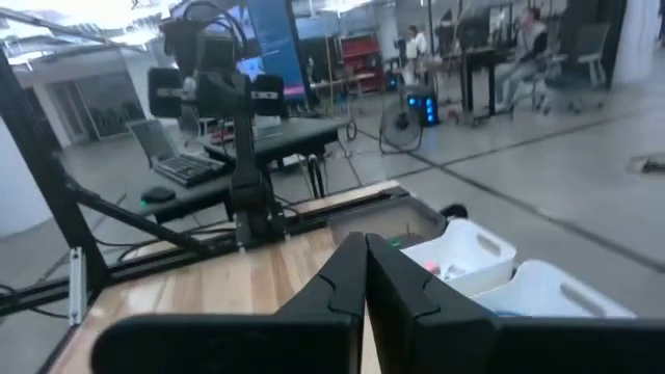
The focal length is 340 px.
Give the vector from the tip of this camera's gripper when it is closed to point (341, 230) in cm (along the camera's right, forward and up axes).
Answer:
(0.6, 66.5, -7.8)

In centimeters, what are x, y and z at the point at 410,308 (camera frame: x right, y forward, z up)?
(1.4, 6.1, -2.2)

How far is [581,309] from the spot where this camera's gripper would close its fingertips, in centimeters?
42.4

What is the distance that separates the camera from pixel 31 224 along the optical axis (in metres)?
3.536

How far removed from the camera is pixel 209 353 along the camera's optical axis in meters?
0.035

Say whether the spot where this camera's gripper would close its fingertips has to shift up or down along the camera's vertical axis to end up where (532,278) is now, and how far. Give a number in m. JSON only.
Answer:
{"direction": "down", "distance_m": 0.102}

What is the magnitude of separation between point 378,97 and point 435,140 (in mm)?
1211

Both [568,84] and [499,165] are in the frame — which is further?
[568,84]

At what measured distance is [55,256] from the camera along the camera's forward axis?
2864 mm

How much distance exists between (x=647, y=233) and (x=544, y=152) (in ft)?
5.282

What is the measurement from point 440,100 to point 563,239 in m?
3.324

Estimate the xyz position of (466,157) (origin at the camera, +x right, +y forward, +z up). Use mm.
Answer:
(1392, 3562, 321)

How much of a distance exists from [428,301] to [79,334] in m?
0.749

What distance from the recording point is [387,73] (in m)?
4.984

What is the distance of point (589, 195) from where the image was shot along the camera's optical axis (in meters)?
2.441

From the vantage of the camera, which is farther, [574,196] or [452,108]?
[452,108]

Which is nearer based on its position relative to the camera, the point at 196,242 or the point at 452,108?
the point at 196,242

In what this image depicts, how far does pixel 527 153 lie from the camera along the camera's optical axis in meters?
3.422

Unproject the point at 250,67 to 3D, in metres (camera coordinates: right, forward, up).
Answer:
(-0.269, 1.095, 0.392)

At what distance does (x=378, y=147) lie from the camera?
14.152 feet

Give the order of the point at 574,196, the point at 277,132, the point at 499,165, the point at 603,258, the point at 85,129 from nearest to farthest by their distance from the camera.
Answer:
the point at 277,132 → the point at 603,258 → the point at 574,196 → the point at 499,165 → the point at 85,129

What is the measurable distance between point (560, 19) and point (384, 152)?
2943mm

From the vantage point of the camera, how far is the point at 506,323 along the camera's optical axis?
0.035m

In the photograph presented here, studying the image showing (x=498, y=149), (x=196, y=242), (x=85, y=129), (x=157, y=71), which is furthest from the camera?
(x=85, y=129)

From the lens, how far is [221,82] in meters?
0.454

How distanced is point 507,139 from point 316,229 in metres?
3.732

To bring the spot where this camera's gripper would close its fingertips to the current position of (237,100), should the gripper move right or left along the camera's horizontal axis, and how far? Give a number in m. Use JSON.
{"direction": "left", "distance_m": 0.140}
